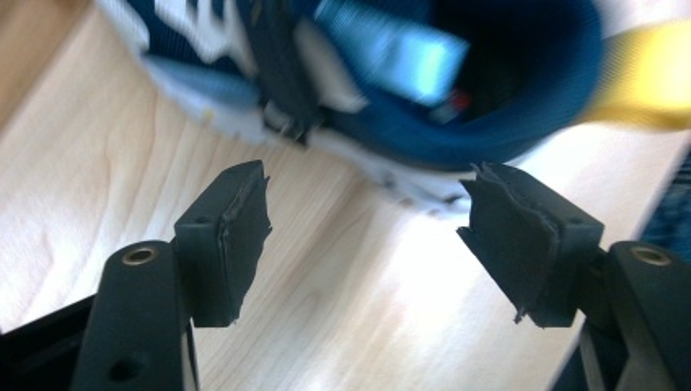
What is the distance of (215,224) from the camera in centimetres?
7.3

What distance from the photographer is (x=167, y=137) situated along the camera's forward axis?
0.181m

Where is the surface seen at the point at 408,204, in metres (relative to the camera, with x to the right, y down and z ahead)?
(0.032, 0.004, 0.182)

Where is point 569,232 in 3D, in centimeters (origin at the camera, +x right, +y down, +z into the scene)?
(4.5, 0.7, 7.1)

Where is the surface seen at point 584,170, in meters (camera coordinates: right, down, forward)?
(0.126, -0.013, 0.185)

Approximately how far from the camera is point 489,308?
18.0cm

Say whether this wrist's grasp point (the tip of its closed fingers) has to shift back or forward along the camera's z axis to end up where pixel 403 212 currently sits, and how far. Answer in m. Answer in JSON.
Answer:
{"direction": "forward", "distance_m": 0.074}

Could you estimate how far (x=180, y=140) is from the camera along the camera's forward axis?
0.594 feet

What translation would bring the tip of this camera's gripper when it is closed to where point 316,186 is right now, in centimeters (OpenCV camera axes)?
(-1.9, 0.0, 7.4)

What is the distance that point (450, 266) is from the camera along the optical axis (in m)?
0.181

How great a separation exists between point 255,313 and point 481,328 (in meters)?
0.115

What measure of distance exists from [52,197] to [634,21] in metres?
0.320

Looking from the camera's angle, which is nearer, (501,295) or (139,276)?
(139,276)

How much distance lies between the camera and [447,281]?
180mm

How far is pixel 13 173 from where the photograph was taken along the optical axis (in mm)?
178

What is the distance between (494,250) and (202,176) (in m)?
0.144

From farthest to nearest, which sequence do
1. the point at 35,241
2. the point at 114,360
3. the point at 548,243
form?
1. the point at 35,241
2. the point at 548,243
3. the point at 114,360

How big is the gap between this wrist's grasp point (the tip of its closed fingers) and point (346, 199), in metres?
0.074

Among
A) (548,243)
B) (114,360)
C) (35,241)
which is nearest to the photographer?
(114,360)

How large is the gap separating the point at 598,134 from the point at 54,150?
0.929ft

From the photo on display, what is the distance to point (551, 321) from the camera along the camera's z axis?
7.9cm

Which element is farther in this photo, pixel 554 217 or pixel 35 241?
pixel 35 241

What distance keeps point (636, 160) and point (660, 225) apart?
4.0 centimetres

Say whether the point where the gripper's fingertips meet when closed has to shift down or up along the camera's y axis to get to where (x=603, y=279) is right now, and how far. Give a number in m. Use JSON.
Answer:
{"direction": "down", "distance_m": 0.021}

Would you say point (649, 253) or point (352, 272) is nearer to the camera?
point (649, 253)

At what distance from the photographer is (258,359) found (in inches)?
6.94

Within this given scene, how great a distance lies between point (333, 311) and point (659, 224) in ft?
0.602
